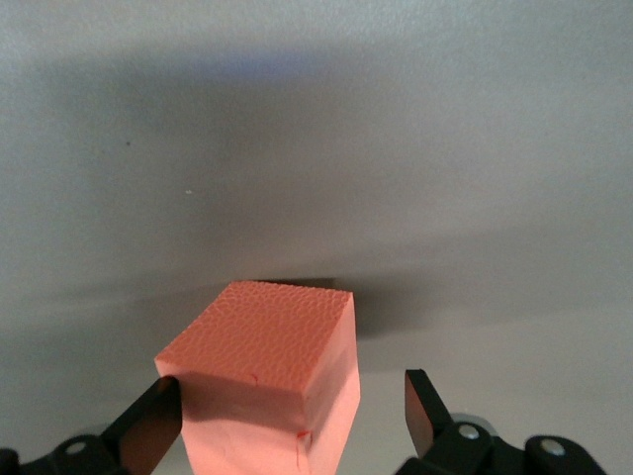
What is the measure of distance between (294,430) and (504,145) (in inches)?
5.21

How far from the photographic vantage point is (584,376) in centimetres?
20.7

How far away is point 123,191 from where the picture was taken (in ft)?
0.523

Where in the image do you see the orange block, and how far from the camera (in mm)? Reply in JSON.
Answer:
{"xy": [266, 332], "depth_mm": 152}

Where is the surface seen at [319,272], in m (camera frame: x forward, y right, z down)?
(0.177, 0.000, 0.016)

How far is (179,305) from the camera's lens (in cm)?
18.8

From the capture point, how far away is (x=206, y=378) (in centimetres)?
13.8

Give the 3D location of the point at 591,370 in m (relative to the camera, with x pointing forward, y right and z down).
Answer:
(0.205, 0.147, 0.071)

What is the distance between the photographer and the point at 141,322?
0.194 metres

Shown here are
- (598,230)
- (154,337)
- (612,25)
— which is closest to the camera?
(612,25)

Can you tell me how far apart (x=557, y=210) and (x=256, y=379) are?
0.457ft

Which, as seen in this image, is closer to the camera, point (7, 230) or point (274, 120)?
point (274, 120)

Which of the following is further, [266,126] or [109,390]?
[109,390]

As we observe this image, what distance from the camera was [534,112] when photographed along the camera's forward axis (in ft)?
0.463

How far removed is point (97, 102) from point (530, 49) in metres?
0.157

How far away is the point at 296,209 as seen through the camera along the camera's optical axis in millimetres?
162

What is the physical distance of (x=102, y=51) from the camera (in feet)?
0.438

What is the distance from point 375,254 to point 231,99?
0.088 m
